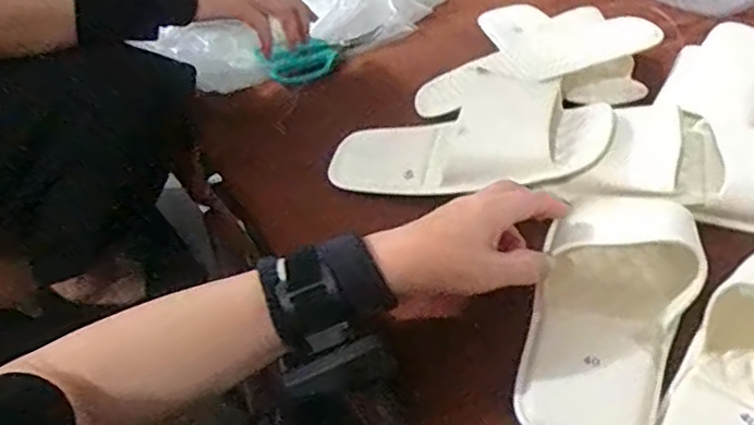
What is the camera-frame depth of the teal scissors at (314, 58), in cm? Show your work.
Edge pixels: (254, 54), (361, 41)
Real size across the view ≈ 12.4 cm
Size in the image = √((361 − 254)² + (54 − 41)²) = 108 px
Focal length ≈ 670 px
Distance from the camera = focal length × real size ÷ size in the image = 670 × 12.4 ÷ 108 = 76.9 cm
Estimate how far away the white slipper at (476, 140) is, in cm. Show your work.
Edge pixels: (333, 154), (613, 116)
Real size across the view ≈ 23.8 cm
Size in the image = √((613 − 333)² + (154 − 116)²) = 283 px
Distance from the camera = focal length × real size ÷ size in the image = 670 × 23.8 ÷ 283 = 56.3 cm
